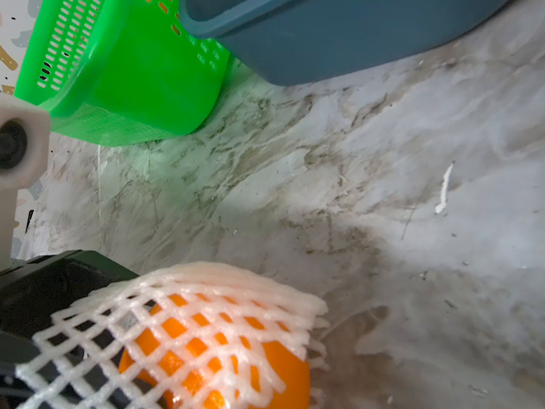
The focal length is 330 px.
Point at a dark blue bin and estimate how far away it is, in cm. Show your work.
Pixel: (314, 20)
Edges: (181, 22), (481, 22)
Apparent size = 481 − 181 = 300 px
True size ≈ 12.9 cm
Distance = focal length × true size / apparent size = 330 × 12.9 / 300 = 14.2 cm
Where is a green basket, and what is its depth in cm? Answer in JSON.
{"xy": [120, 74], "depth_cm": 18.4}
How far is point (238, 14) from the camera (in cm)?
13.6
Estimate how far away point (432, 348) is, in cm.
11.5
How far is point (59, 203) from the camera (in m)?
0.475
